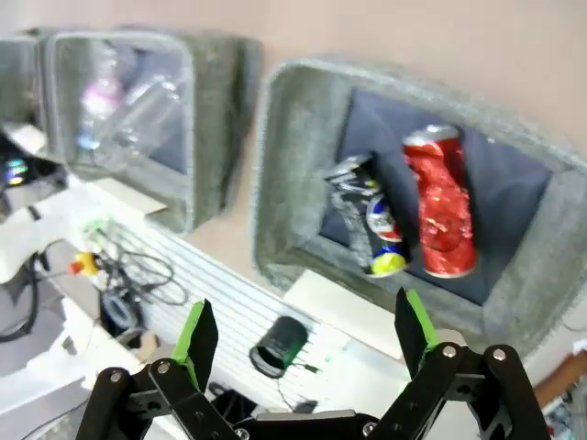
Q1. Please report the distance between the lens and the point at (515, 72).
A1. about 23.3 cm

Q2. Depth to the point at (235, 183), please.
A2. about 40.8 cm

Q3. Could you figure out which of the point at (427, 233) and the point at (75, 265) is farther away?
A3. the point at (75, 265)

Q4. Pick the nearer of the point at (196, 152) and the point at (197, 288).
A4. the point at (196, 152)

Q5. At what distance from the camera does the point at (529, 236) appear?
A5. about 26.7 cm

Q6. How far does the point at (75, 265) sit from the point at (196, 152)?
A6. about 80.5 cm

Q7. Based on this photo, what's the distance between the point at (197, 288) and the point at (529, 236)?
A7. about 66.5 cm

